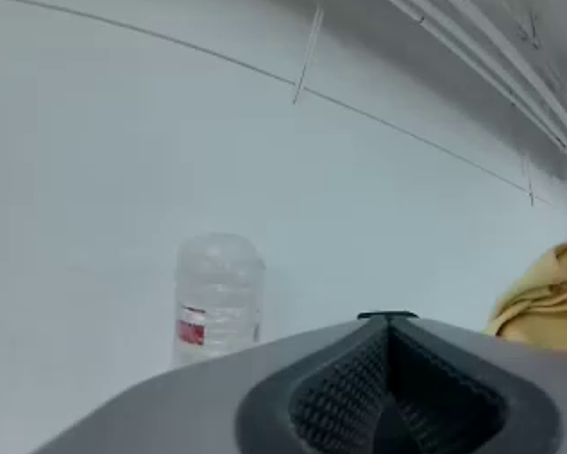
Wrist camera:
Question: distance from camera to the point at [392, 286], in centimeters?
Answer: Approximately 121.9 cm.

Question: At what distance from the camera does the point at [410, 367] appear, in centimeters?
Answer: About 8.7 cm from the camera.

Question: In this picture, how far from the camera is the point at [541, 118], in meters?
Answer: 1.501 m.

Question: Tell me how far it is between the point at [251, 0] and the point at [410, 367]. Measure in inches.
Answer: Looks like 62.7 in.

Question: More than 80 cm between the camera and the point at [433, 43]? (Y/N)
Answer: Y

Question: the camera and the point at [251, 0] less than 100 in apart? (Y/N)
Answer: Y

